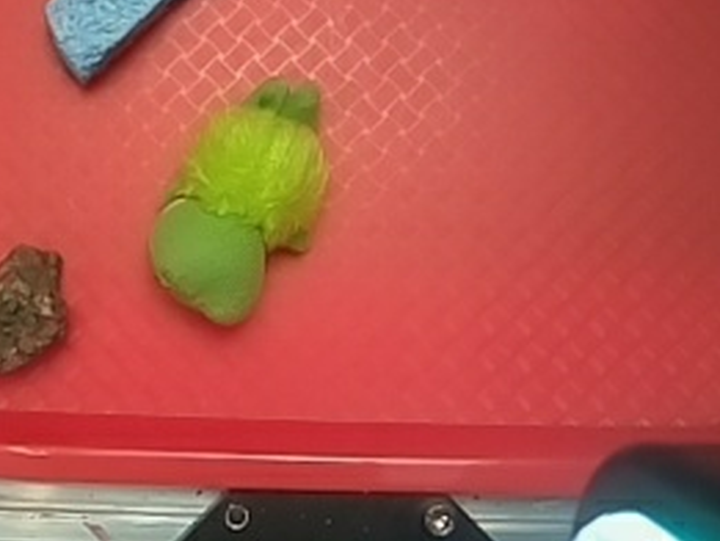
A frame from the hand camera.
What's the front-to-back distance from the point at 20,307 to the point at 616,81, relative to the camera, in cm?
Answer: approximately 4.9cm
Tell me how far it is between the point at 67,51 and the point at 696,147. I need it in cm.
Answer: approximately 21.5cm
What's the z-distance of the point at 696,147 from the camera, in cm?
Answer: approximately 32.8cm
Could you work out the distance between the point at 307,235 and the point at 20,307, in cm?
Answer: approximately 9.5cm
